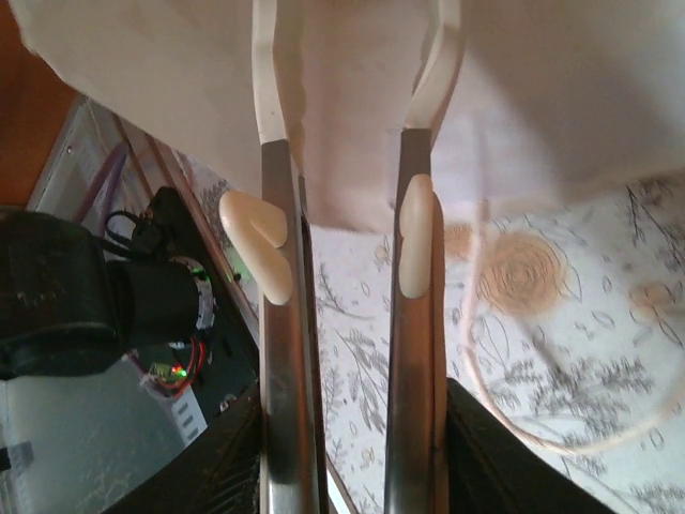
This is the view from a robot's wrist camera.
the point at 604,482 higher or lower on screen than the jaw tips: Lower
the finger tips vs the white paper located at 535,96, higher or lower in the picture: Lower
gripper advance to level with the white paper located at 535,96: 5 in
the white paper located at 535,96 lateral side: Right
